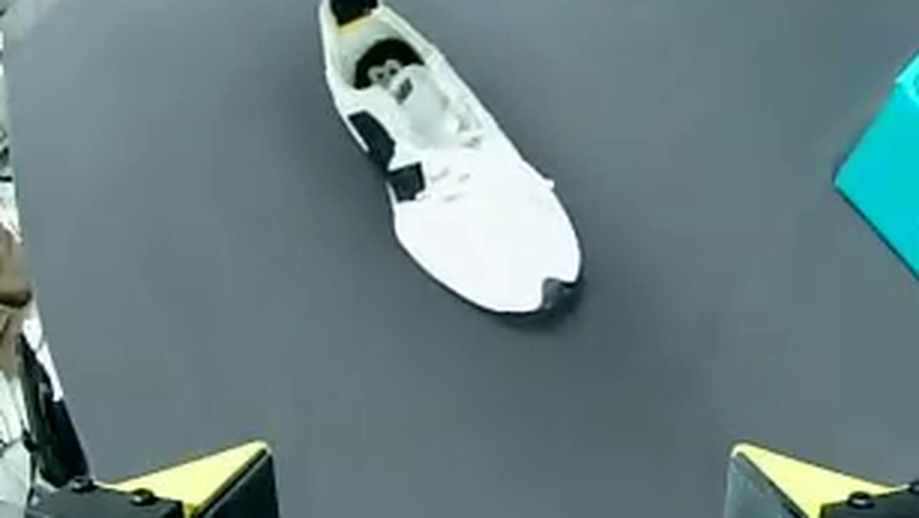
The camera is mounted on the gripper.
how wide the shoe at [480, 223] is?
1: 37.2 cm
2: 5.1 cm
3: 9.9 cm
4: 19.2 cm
3: 9.9 cm
